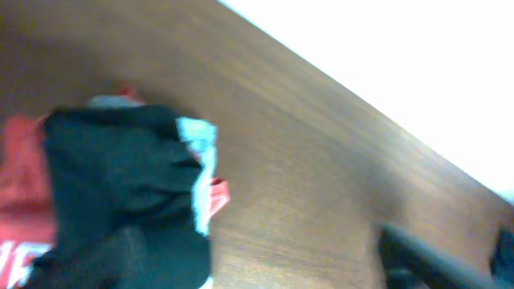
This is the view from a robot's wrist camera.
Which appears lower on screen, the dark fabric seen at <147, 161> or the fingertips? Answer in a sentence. In the frame, the fingertips appear lower than the dark fabric seen at <147, 161>.
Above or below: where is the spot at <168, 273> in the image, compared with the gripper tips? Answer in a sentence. In the image, the spot at <168, 273> is below the gripper tips.
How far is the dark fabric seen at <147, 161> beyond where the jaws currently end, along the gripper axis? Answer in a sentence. The gripper's remaining advance to be level with the dark fabric seen at <147, 161> is 13 cm.
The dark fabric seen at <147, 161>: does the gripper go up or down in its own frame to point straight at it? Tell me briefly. It's down in the gripper's frame.
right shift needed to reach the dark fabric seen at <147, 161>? no
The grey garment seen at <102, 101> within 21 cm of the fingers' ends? no
